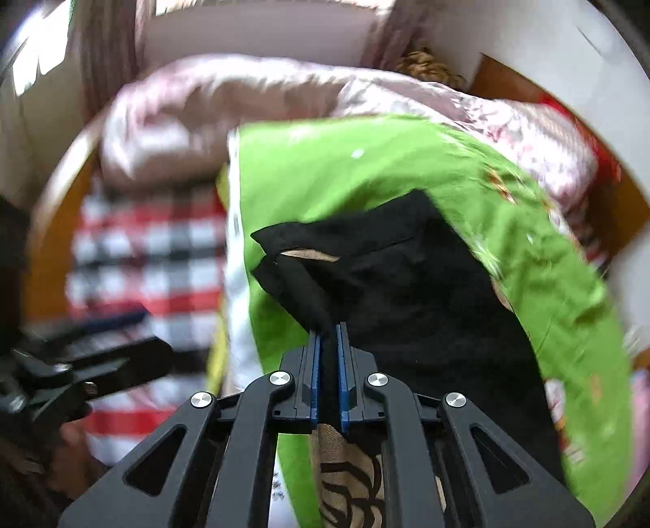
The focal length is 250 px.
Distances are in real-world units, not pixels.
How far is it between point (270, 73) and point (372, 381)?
591 millimetres

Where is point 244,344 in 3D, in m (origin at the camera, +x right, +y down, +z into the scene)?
(-0.050, 0.047, 0.147)

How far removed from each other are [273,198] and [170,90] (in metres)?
0.483

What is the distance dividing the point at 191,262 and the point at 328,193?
0.810ft

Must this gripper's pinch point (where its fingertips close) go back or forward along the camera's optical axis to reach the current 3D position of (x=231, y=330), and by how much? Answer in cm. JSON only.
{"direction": "forward", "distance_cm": 2.7}

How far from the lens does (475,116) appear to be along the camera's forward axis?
85.7 centimetres

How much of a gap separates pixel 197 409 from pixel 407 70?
6.115ft

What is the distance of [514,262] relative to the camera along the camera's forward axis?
0.181 metres

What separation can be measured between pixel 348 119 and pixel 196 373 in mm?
398

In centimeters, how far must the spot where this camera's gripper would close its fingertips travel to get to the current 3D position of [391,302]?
4.7

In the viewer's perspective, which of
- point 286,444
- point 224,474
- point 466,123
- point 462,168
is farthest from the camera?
point 466,123

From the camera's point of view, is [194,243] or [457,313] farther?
[194,243]

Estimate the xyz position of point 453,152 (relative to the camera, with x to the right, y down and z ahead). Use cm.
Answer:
(15.2, -13.9, 24.3)

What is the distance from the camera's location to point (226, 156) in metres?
0.405

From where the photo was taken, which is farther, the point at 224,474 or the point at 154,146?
the point at 154,146

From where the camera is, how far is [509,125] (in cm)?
76.0

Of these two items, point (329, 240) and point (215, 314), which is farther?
point (215, 314)

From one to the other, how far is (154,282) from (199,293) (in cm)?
7.6

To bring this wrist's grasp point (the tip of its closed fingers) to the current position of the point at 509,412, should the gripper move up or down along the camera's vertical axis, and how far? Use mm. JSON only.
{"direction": "down", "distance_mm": 59}

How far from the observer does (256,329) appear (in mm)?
151

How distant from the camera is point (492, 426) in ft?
0.165

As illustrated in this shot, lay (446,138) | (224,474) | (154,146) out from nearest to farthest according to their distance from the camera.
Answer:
(224,474) < (446,138) < (154,146)

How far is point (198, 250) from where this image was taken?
1.138ft

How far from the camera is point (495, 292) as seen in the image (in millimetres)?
148

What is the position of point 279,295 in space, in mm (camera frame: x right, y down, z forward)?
(-26, 14, 141)

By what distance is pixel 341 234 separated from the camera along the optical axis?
173 millimetres

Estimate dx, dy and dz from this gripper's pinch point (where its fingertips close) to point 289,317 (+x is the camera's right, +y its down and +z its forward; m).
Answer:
(-0.023, -0.007, 0.025)
